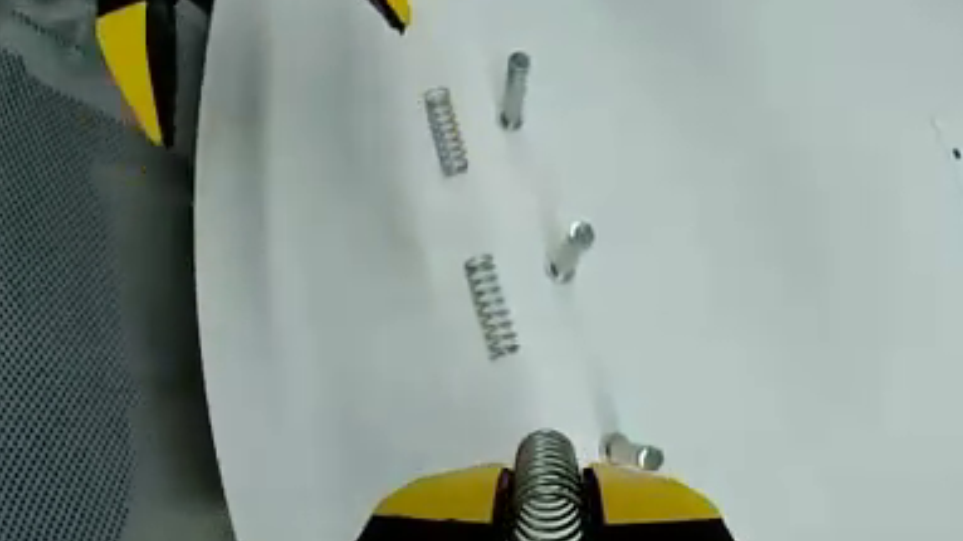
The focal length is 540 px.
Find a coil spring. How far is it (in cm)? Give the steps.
Location: (489, 298)
Endpoints: (475, 256), (505, 352)
Apparent size = sqrt((505 - 475)^2 + (352 - 256)^2) = 101 px
Real size: about 5.2 cm
Distance from the camera = focal length * real size / apparent size = 540 * 5.2 / 101 = 27.8 cm
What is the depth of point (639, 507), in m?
0.088
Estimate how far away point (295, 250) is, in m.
0.270
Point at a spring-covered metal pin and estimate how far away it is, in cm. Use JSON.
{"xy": [516, 81], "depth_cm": 26.2}
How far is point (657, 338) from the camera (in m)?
0.276
